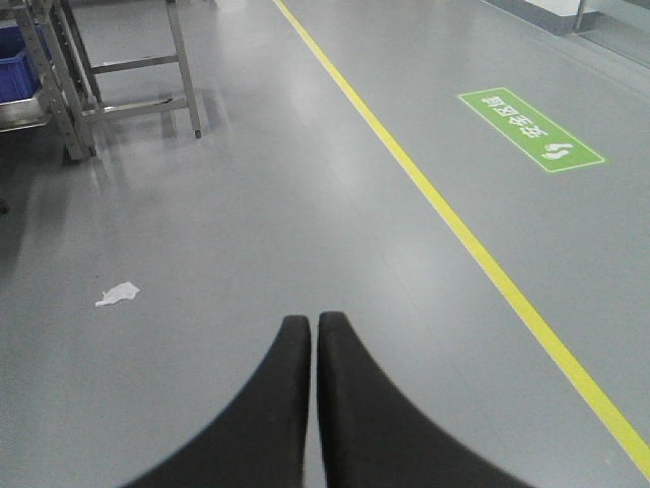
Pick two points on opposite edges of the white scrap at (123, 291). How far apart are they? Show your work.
Real size ~ 10.8 cm
Edges: (102, 297), (138, 288)
Size in the image = sqrt((138 - 102)**2 + (297 - 288)**2) = 37 px
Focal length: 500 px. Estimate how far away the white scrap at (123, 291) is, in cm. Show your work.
Distance from the camera = focal length * real size / size in the image = 500 * 10.8 / 37 = 145.9 cm
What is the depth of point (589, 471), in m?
1.070
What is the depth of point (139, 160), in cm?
216.8
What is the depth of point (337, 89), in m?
2.645
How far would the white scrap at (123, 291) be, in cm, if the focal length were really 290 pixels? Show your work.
Distance from the camera = focal length * real size / size in the image = 290 * 10.8 / 37 = 84.6 cm
